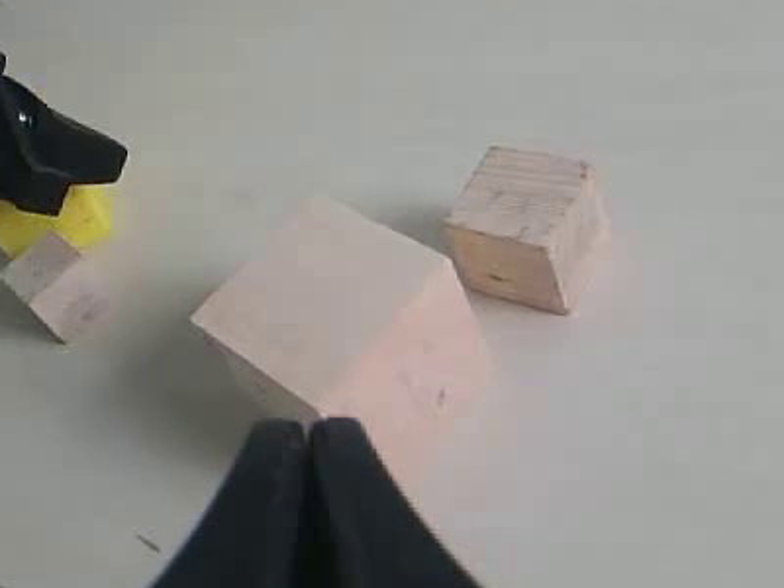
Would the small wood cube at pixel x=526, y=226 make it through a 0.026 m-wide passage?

No

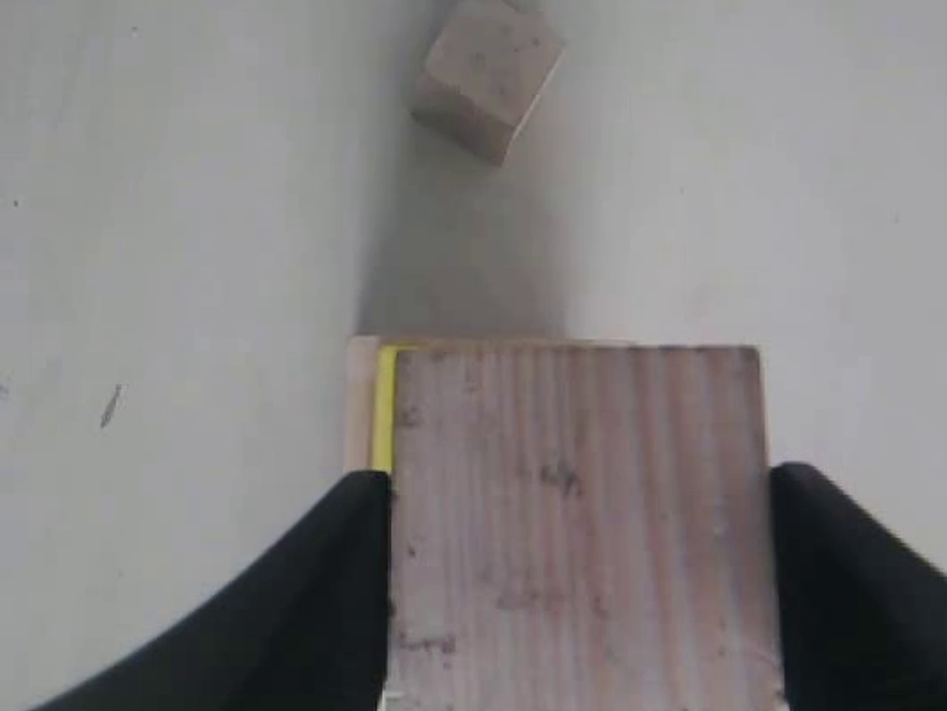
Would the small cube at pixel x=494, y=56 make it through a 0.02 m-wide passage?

No

